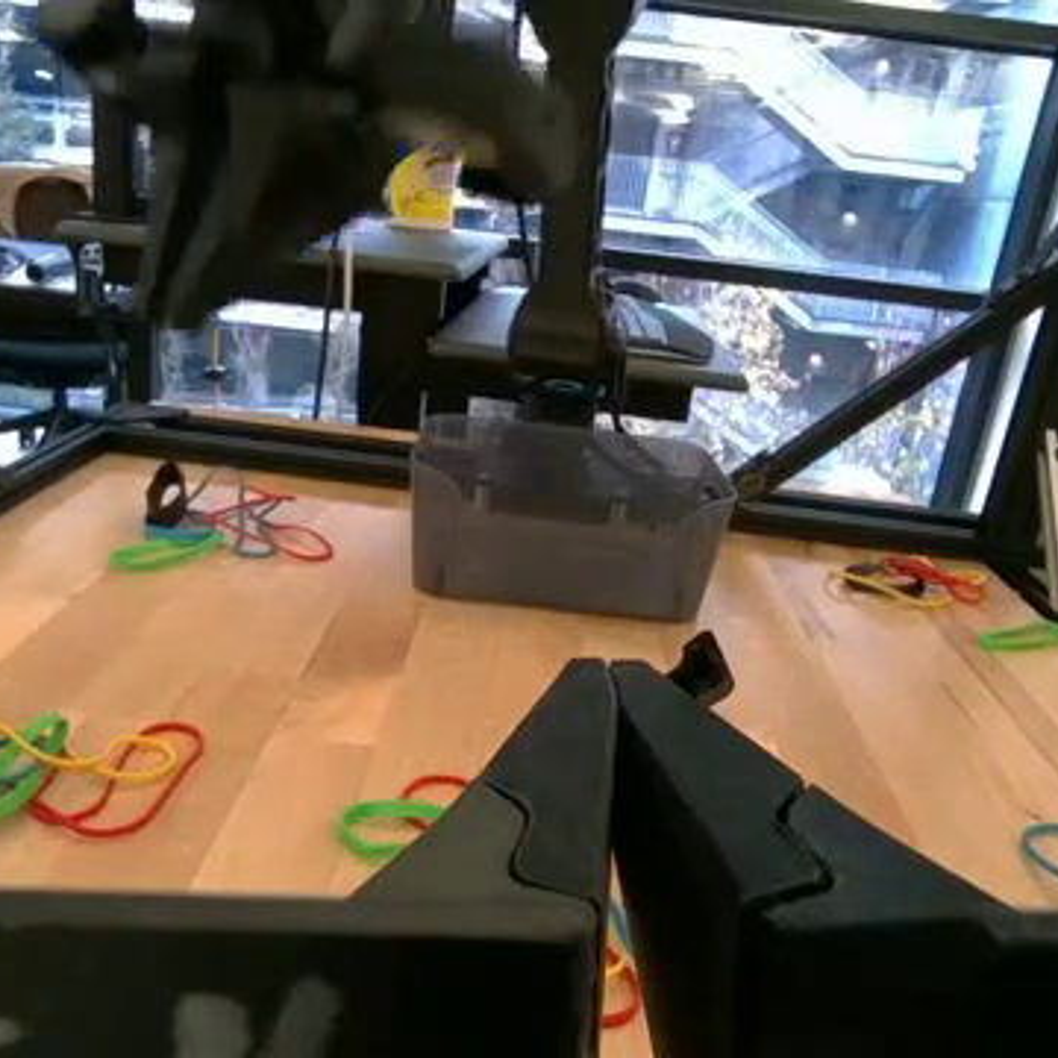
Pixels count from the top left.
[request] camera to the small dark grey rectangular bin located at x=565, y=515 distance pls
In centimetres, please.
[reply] 55.2 centimetres
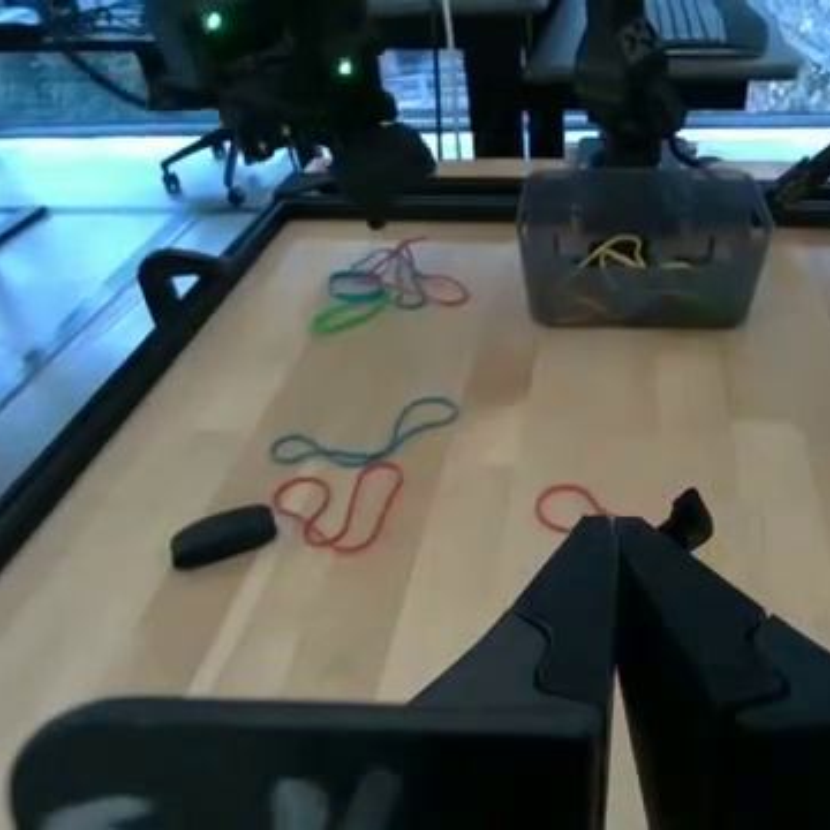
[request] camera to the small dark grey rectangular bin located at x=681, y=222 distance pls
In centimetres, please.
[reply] 67.1 centimetres
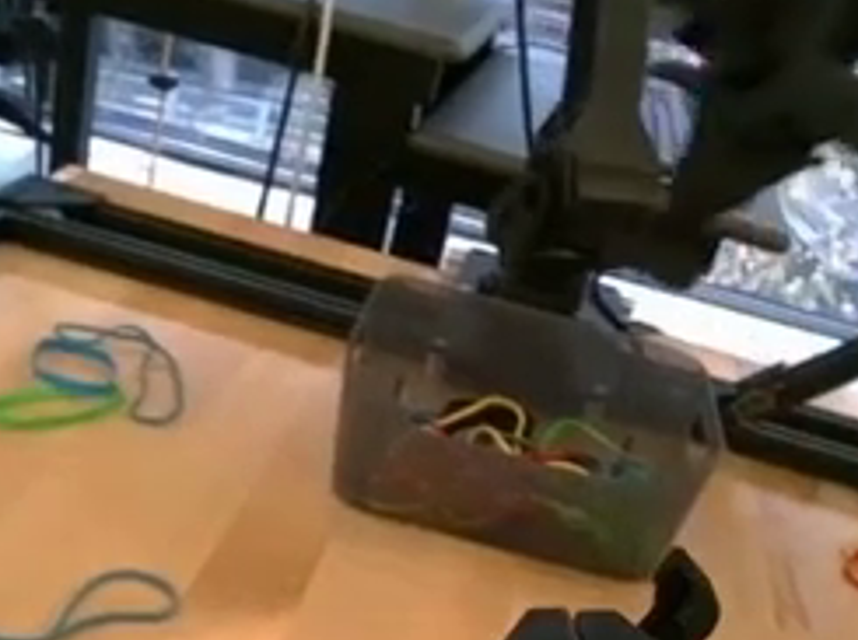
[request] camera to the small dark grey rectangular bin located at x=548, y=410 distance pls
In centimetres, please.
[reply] 67.4 centimetres
